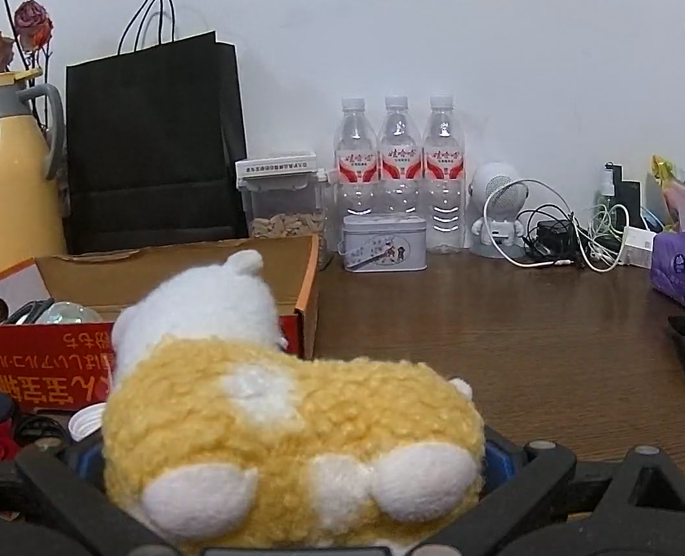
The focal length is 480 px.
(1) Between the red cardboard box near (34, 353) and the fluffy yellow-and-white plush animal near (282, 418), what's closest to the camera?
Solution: the fluffy yellow-and-white plush animal
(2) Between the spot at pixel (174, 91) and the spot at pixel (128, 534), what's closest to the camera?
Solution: the spot at pixel (128, 534)
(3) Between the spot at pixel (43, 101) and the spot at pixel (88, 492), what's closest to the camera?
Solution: the spot at pixel (88, 492)
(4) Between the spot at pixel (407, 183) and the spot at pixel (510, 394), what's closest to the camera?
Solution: the spot at pixel (510, 394)
